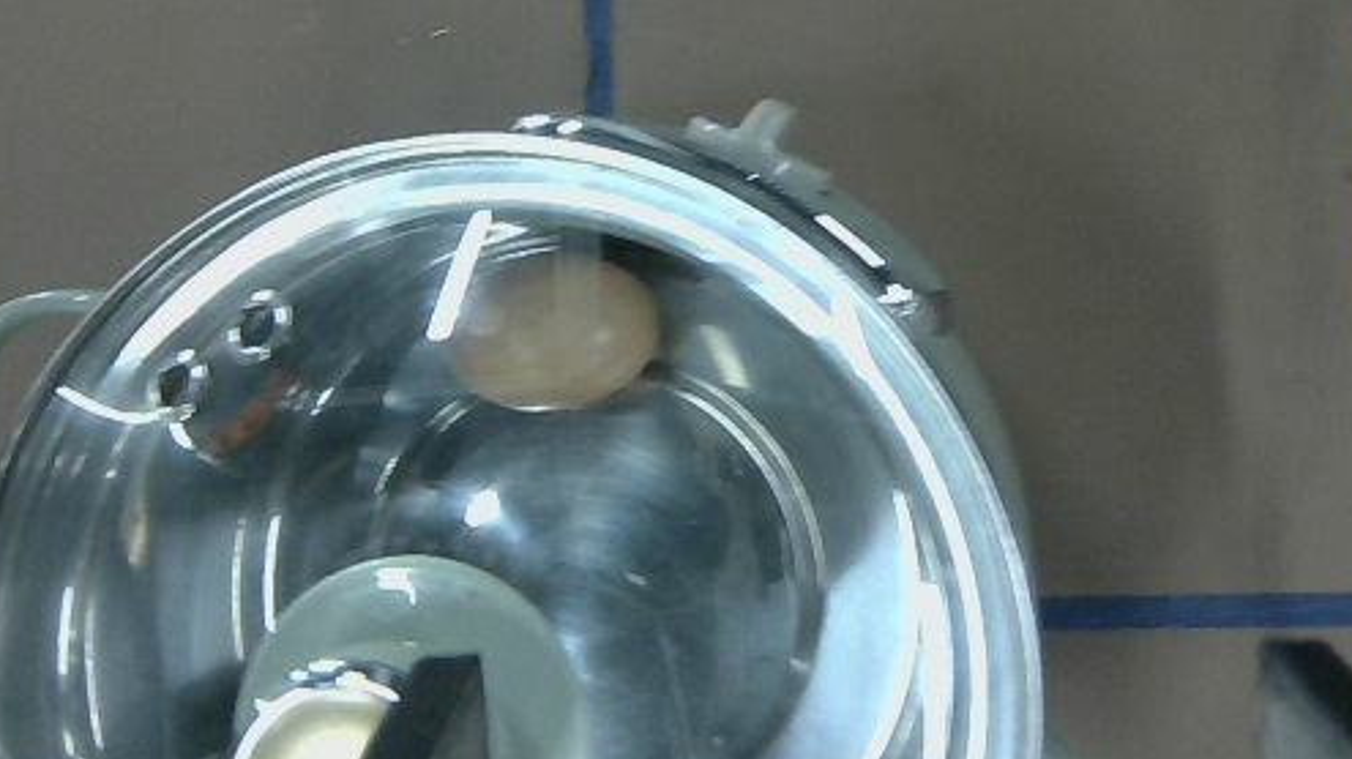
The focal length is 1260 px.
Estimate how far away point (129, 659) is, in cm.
30.7
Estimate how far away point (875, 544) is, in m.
0.338
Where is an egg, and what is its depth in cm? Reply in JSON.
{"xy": [558, 326], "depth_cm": 34.1}
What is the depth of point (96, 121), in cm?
43.6
